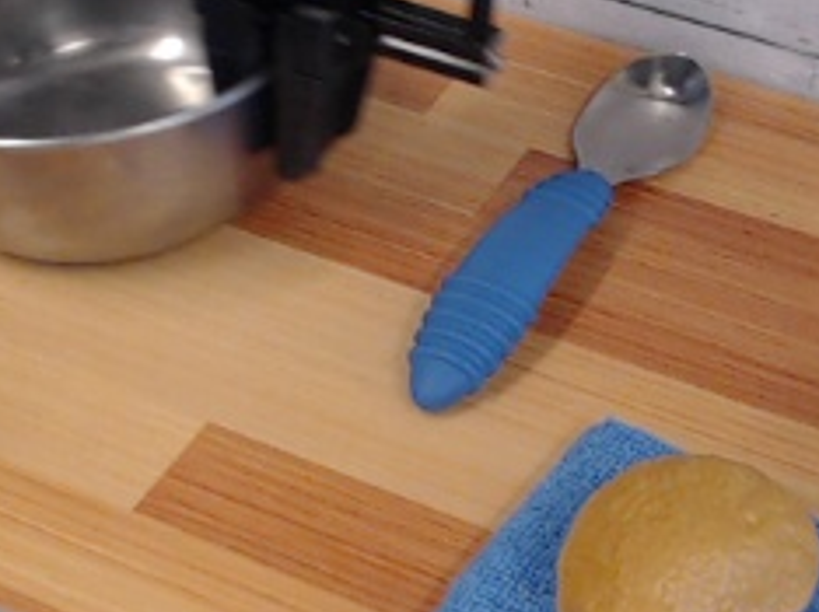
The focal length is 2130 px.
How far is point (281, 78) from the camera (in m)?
0.518
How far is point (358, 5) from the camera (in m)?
0.480
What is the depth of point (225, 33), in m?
0.493
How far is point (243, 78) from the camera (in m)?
0.499
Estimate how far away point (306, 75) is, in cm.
49.1
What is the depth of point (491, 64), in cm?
48.5
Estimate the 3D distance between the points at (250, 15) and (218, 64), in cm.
1.7
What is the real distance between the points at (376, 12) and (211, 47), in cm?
4.1
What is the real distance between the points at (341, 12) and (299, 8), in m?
0.011
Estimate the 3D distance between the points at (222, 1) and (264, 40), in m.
0.017
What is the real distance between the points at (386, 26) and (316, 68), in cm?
1.9
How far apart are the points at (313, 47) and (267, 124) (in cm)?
3.9
